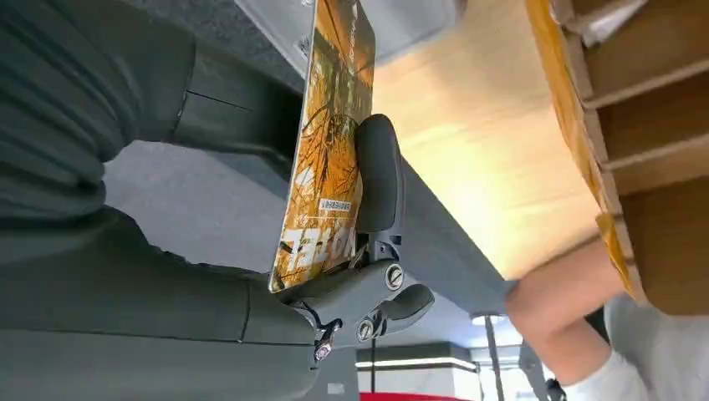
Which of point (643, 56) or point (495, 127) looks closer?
point (643, 56)

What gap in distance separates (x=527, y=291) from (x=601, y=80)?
45.5 cm

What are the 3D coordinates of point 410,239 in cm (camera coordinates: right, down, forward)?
(34.2, 22.2, 222.0)

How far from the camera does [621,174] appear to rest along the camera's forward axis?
0.581ft

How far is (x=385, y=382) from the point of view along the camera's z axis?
517.3cm

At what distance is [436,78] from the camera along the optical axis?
225mm

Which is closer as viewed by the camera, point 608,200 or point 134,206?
point 608,200

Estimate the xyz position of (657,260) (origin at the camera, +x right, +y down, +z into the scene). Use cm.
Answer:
(14.1, 2.7, 16.6)

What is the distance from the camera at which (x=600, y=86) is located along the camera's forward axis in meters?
0.115

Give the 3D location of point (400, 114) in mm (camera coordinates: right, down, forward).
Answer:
(32, -62, 252)

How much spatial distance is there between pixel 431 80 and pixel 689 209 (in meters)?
0.147

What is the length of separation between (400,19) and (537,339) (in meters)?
0.513

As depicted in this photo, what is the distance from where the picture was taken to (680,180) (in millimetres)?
176

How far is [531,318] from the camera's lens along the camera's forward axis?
1.663 ft

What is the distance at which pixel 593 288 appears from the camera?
0.440m

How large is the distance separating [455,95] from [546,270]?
1.149ft

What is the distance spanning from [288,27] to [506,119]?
0.165 metres

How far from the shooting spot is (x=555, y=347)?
0.508 metres

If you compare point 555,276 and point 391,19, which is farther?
point 555,276

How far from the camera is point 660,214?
17.4 centimetres

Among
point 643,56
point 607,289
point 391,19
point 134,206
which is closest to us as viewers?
point 643,56

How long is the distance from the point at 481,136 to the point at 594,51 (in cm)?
14.7

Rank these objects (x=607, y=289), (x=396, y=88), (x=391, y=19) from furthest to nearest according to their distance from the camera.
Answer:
(x=607, y=289) → (x=396, y=88) → (x=391, y=19)
